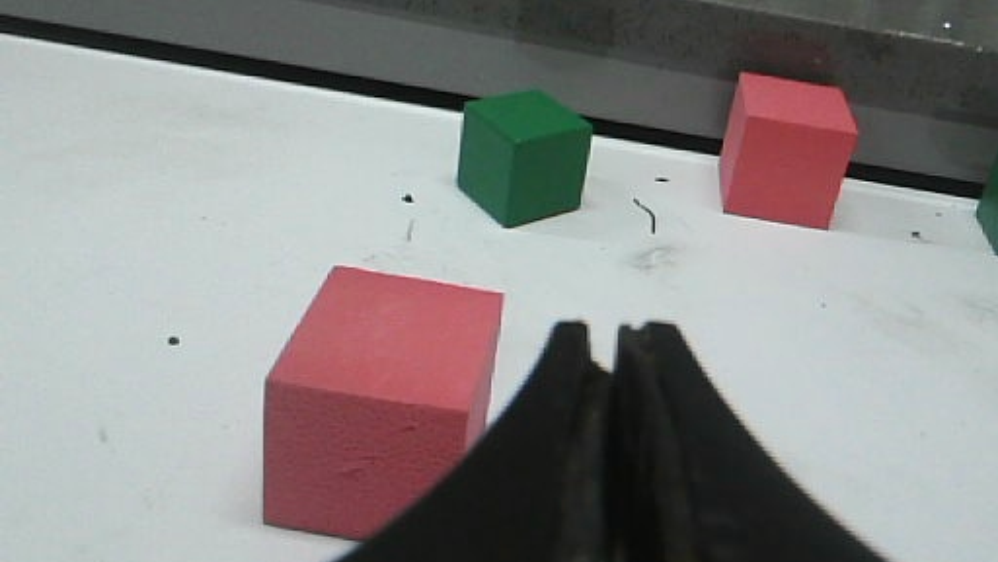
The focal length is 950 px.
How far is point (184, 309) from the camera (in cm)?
38.2
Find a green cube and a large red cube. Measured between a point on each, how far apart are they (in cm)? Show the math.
Green cube: at (521, 143), depth ~ 45.3 cm
Large red cube: at (379, 381), depth ~ 27.6 cm
Difference across the image ~ 7.7 cm
Depth difference = 45.3 - 27.6 = 17.7 cm
Distance = sqrt(difference across the image**2 + depth difference**2) = sqrt(7.7**2 + 17.7**2) = 19.3 cm
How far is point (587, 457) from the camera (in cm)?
9.2
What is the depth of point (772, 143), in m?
0.501
